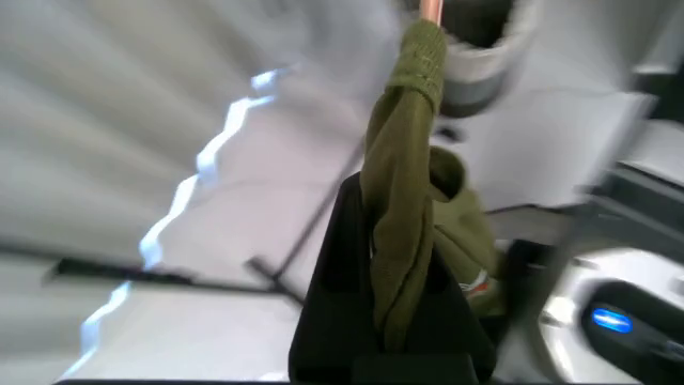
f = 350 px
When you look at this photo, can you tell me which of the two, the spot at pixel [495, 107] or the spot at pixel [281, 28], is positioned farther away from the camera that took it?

The spot at pixel [495, 107]

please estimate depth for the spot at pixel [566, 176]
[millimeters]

Roughly 991 mm

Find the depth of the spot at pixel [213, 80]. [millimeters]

Roughly 1289 mm

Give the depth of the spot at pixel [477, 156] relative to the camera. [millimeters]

Roughly 1097 mm

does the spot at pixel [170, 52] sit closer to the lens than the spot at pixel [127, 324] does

Yes

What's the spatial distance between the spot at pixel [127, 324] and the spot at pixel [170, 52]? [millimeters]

Roughly 1006 mm

